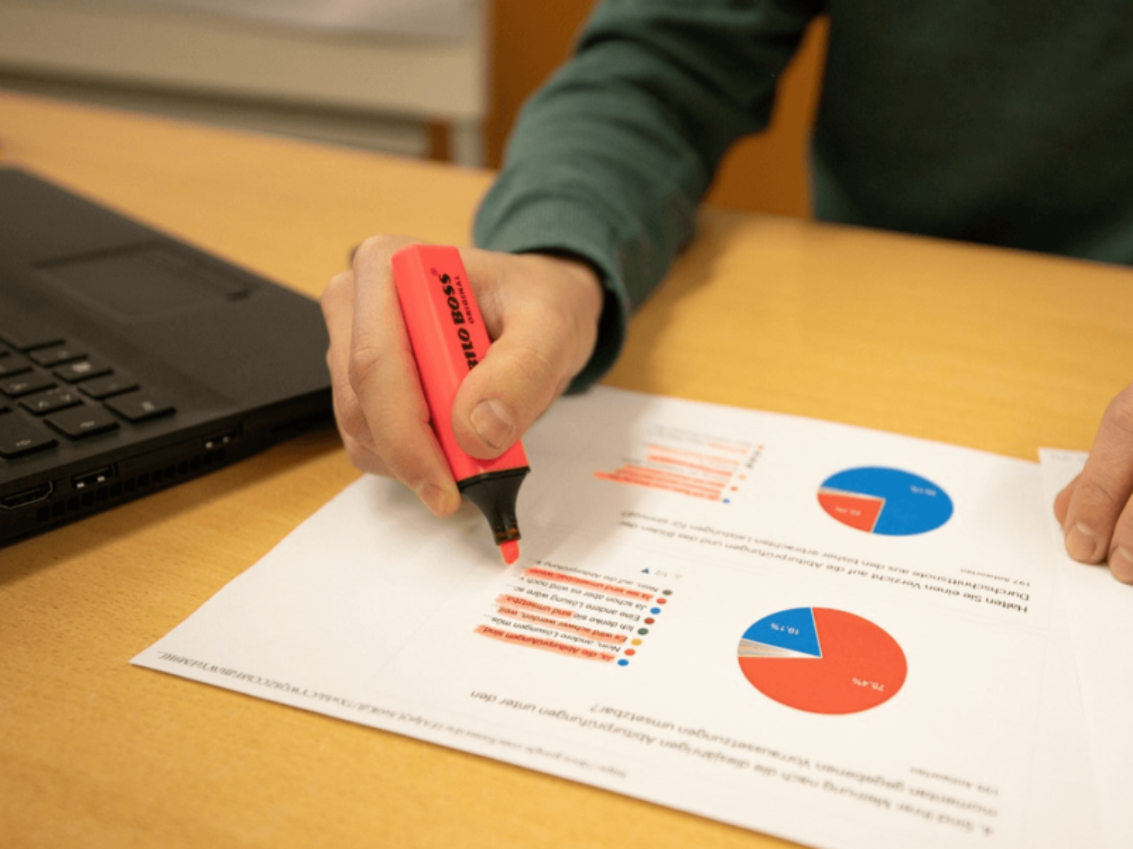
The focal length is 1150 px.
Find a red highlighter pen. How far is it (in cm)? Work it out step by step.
Location: (448, 366)
Edges: (416, 245), (512, 562)
Size in pixels = sqrt((512 - 416)^2 + (562 - 245)^2) = 331 px
True size ≈ 9.8 cm
Depth = focal length * true size / size in pixels = 1150 * 9.8 / 331 = 34.0 cm
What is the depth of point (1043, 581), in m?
0.332
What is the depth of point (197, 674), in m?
0.292
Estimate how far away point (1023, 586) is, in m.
0.329
